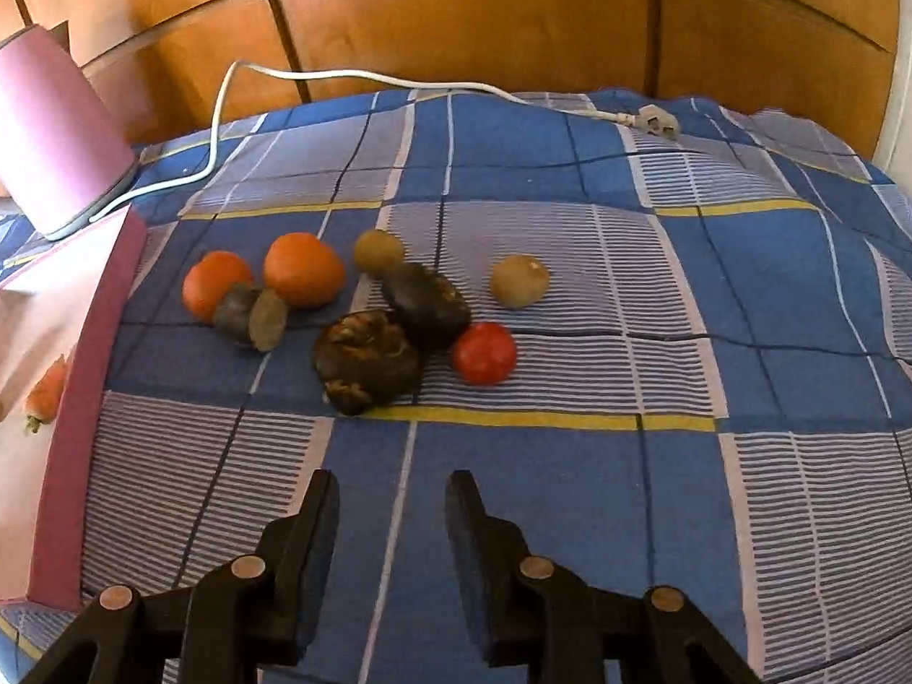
1. If the centre marker had to be moved to sit on the plug, should the marker go left or right?
right
2. If a cursor that belongs on the red tomato at (484, 352) sat on the halved purple fruit at (253, 315) instead, which way would it be off, left or right?
left
3. Starting at the middle of the photo, does the path to the plug head towards or away from the left border?
away from
4. Which of the plug or the red tomato at (484, 352) would a wiper moving downward from the image's top border reach sooner?
the plug
5. With one ping from a sonar on the camera, would it pick up the echo off the plug before the one off the red tomato at (484, 352)?
no
6. When passing the halved purple fruit at (253, 315) over to the red tomato at (484, 352), does the object travel leftward in the photo?
no
